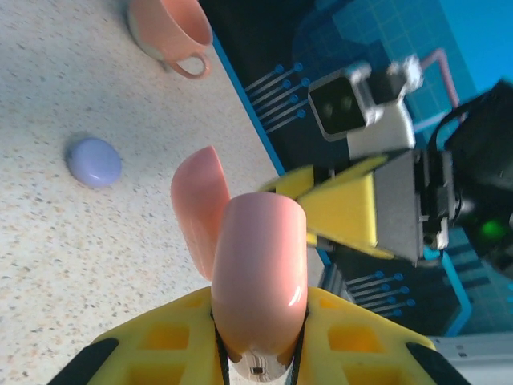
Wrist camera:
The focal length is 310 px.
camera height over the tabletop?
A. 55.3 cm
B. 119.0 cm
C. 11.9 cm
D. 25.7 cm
D. 25.7 cm

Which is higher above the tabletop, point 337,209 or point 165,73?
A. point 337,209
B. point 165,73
A. point 337,209

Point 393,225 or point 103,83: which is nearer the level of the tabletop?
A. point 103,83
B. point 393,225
A. point 103,83

